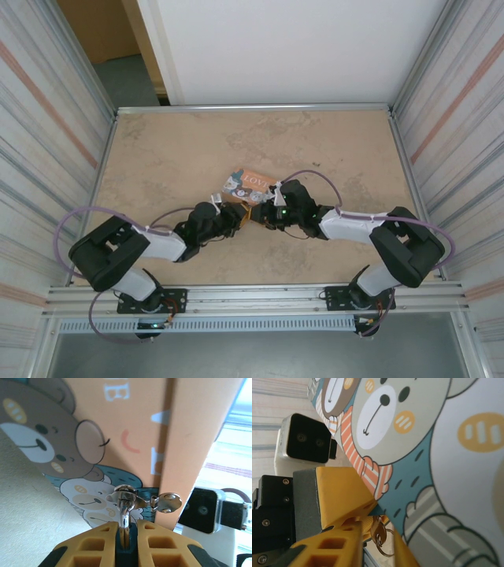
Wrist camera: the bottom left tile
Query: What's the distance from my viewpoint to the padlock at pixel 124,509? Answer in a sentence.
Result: The depth is 0.072 metres.
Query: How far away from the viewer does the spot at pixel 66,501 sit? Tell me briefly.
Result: Close to 0.152 metres.
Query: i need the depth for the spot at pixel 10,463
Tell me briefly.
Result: Around 0.092 metres.
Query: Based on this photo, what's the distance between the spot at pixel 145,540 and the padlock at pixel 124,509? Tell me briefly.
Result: Around 0.016 metres, point to point.
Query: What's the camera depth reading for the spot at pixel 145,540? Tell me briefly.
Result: 0.067 metres, roughly.
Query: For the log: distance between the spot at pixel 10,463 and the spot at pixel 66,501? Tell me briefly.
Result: Looks like 0.070 metres.
